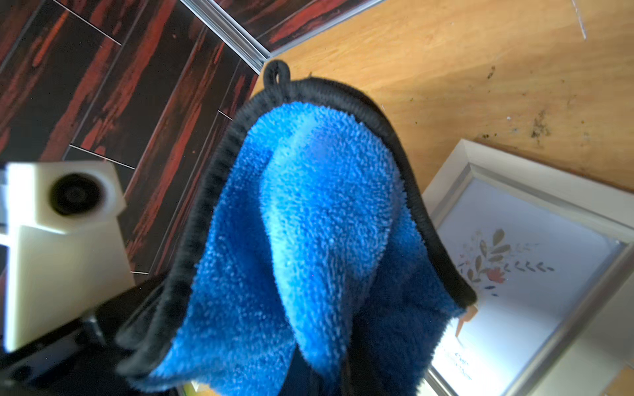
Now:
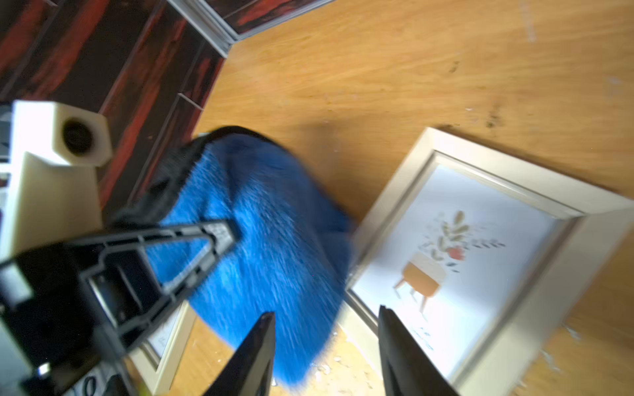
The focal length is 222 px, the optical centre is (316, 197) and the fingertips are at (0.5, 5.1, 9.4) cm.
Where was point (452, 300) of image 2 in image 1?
[495, 324]
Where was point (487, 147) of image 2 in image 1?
[529, 160]
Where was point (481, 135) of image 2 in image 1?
[524, 146]
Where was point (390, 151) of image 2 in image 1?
[421, 163]
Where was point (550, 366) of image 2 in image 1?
out of view
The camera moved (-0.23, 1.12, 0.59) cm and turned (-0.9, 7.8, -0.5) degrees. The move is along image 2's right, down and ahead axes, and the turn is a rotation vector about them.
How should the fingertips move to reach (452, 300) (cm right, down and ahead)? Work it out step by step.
Match in image 1: (495, 324)
Lens distortion: small, but non-square pixels can throw off triangulation
Depth by eye ≈ 17.7 cm
Right of the camera ≈ 10.9 cm
Down from the camera ≈ 7.7 cm
From the fingertips = (right, down, depth) - fingertips = (10.9, 7.7, 17.7) - (0.5, 5.1, 9.4) = (10.4, 2.6, 8.3) cm
Would the fingertips close on that exact spot? no
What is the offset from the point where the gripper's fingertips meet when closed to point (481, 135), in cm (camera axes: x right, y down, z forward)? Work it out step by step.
Match in image 1: (524, 146)
Lens distortion: small
Without the rotation = (524, 146) rotated by (0.9, -7.8, 0.5) degrees = (474, 149)
Disparity in y = 149 - 135 = 14 px
Pixels from centre = 149 - 197 = -48 px
Depth = (focal length × move down - pixels from centre × move ahead) / disparity = (222 × 1.12 - (-48) × 0.59) / 14 = (248.64 - (-28.32)) / 14 = 276.96 / 14 = 19.8 cm
Right of the camera ≈ 14.8 cm
Down from the camera ≈ -5.2 cm
From the fingertips = (right, down, depth) - fingertips = (14.8, -5.2, 19.8) - (0.5, 5.1, 9.4) = (14.3, -10.3, 10.4) cm
Would the fingertips close on that exact spot? no
